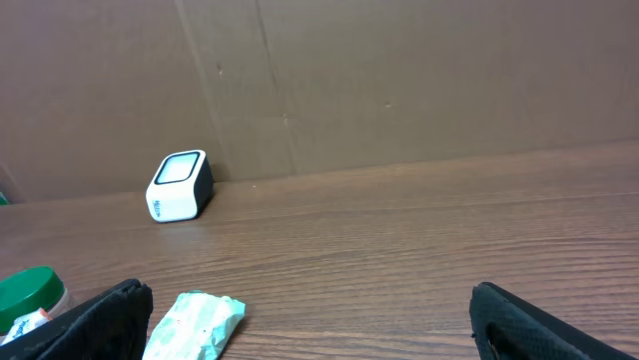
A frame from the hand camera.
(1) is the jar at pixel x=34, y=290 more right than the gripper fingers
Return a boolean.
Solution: False
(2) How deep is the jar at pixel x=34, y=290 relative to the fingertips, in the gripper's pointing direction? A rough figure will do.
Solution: Approximately 160 millimeters.
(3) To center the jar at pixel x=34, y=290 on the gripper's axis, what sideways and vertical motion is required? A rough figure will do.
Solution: 269 millimeters to the left / 152 millimeters down.
